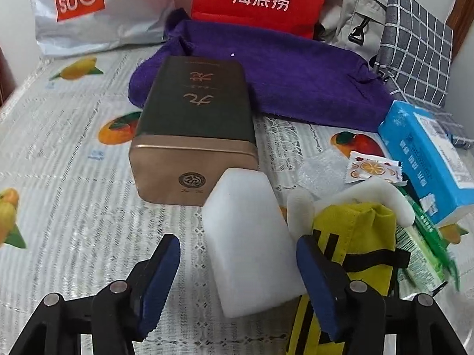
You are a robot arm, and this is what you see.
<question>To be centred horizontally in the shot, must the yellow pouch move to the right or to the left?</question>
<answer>left</answer>
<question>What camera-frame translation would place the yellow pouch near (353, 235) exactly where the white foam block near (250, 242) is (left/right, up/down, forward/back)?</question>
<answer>2.1 in left, 0.1 in down and 0.2 in forward</answer>
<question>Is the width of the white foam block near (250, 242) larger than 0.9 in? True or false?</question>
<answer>true</answer>
